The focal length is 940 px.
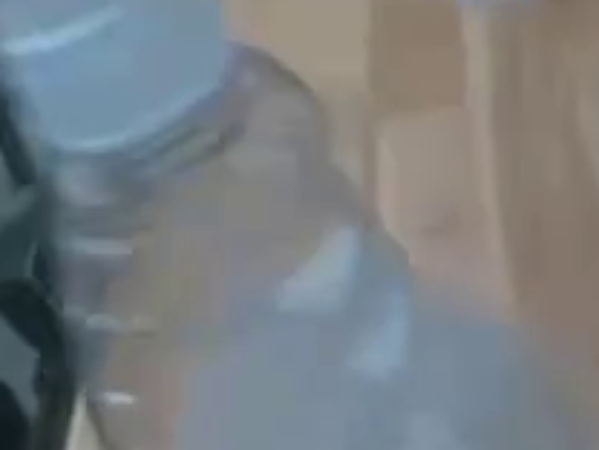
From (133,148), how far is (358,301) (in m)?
0.050

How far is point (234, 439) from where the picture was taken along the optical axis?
0.547 ft

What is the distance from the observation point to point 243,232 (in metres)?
0.159

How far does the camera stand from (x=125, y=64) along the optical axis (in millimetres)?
140

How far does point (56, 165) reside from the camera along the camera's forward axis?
14.9cm

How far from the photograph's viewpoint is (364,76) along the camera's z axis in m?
0.494

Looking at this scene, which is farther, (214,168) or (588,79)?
(588,79)

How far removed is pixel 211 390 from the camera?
165 mm

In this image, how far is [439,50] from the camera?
1.602ft

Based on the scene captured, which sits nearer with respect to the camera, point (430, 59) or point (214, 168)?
point (214, 168)

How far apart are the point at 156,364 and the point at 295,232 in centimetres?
3.4

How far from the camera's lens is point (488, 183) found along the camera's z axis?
0.415 m

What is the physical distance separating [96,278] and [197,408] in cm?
3.0

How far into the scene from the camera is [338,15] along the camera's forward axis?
54.0 centimetres

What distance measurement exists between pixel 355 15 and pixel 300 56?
3.7cm

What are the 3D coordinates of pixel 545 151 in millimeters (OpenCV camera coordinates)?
(102, -30, 418)

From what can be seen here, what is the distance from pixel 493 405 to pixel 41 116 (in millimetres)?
105

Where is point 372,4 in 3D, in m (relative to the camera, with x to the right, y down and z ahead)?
(0.038, -0.118, 0.537)

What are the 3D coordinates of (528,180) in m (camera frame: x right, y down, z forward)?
(0.093, -0.017, 0.409)
